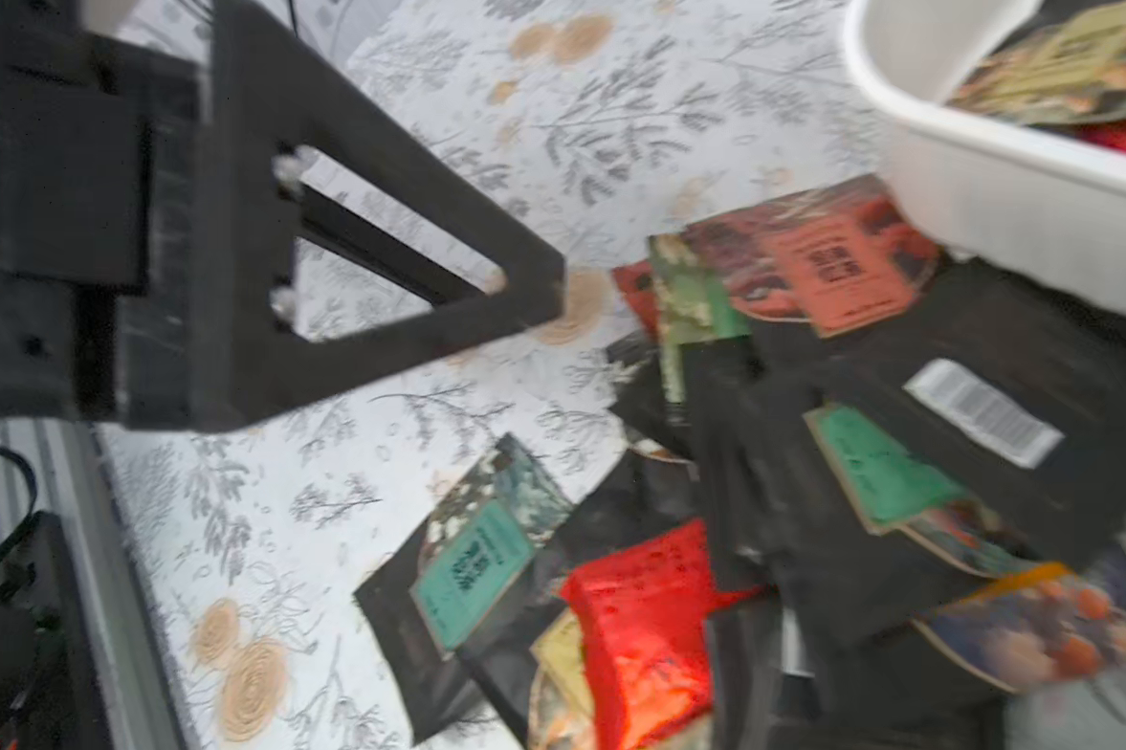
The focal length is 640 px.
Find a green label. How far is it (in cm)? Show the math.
Position in the image: (483, 557)
Endpoints: (429, 623), (516, 519)
Apparent size = √((516 − 429)² + (623 − 519)²) = 136 px
Actual size ≈ 4.9 cm
Distance = focal length × actual size ÷ apparent size = 640 × 4.9 ÷ 136 = 23.1 cm
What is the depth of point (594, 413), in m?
0.258
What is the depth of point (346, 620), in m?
0.266
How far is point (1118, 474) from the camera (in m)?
0.161
